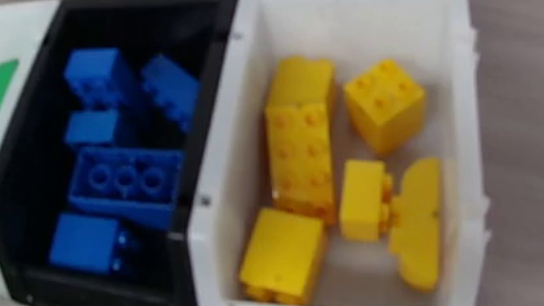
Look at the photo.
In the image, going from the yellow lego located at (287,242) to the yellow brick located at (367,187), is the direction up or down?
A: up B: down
A
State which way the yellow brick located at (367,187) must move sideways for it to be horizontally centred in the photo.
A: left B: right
A
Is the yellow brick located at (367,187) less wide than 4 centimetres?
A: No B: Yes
B
